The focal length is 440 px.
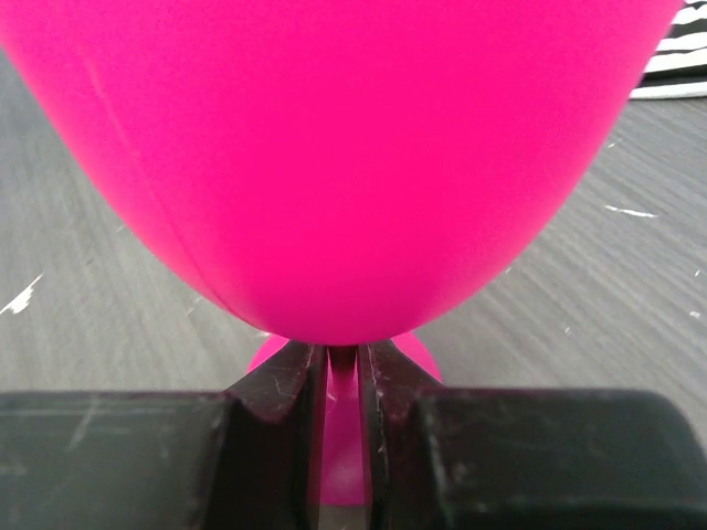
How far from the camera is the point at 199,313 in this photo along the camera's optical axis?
0.184m

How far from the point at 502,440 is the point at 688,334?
7.60 inches

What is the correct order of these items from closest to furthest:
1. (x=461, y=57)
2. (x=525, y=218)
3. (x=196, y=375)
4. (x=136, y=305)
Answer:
(x=461, y=57)
(x=525, y=218)
(x=196, y=375)
(x=136, y=305)

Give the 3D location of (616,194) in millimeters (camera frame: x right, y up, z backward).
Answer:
(142, 40, -226)

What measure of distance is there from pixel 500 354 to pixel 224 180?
14.5 centimetres

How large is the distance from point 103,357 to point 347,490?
109 millimetres

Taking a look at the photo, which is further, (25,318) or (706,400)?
(25,318)

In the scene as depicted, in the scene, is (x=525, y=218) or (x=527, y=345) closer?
(x=525, y=218)

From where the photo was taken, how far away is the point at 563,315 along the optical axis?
0.182m

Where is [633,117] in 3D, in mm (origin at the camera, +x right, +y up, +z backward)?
(179, 96, -269)

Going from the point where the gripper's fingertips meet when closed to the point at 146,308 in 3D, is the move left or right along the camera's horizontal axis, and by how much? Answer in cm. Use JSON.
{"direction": "left", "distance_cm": 8.4}

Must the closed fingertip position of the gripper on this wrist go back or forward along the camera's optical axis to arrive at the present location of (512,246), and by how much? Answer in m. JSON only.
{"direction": "back", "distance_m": 0.076}

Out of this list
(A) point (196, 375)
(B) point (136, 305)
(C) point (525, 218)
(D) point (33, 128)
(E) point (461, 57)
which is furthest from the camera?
(D) point (33, 128)

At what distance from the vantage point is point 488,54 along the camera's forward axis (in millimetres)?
47

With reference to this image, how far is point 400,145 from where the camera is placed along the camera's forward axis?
0.175 feet

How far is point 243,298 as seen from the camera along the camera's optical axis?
7.6 cm

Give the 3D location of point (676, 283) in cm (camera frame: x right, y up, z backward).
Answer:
(14.7, -0.6, -19.1)

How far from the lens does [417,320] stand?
85 millimetres

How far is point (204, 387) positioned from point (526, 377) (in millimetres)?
122

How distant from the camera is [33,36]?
46 millimetres

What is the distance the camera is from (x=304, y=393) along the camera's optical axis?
8.1 cm

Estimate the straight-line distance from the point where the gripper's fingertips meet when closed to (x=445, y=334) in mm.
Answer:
51

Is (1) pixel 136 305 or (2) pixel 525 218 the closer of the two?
(2) pixel 525 218

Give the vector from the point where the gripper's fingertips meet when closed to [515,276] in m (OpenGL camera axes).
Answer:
(0.077, 0.015, -0.045)

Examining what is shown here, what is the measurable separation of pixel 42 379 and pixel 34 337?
22 mm

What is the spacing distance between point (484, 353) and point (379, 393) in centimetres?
10.6

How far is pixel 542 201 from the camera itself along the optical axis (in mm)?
66
